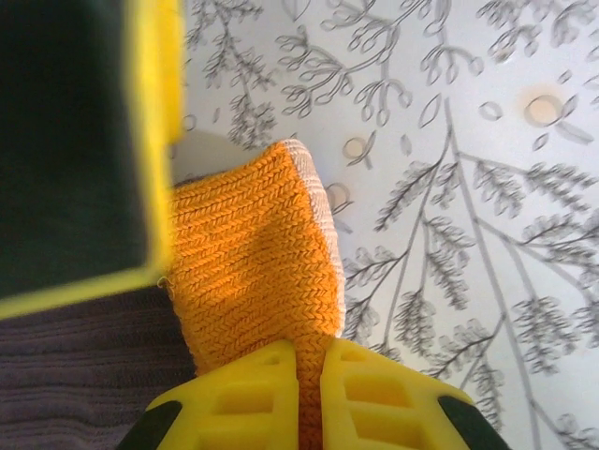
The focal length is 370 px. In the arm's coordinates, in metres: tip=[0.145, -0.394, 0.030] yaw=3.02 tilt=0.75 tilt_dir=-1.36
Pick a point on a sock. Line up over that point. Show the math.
Sock: pixel (256, 276)
Going straight down, the gripper lands at: (323, 354)
Error right in the image ≈ -0.013 m
Error up in the image ≈ 0.022 m
Image right, in the arm's axes = (cos(yaw), sin(yaw)) = (cos(3.02), sin(3.02)) = (-0.993, 0.121)
Image up, in the arm's axes = (-sin(yaw), cos(yaw)) = (-0.121, -0.993)
Move = error right * image right + error up * image up = -0.013 * (-0.993, 0.121) + 0.022 * (-0.121, -0.993) = (0.010, -0.023) m
Goal = tip + move = (0.145, -0.394) + (0.010, -0.023) = (0.155, -0.417) m
Length of the move = sqrt(0.010^2 + (-0.023)^2) = 0.025 m
Lined up before moving (within 0.02 m)? 0.025 >= 0.02, so no
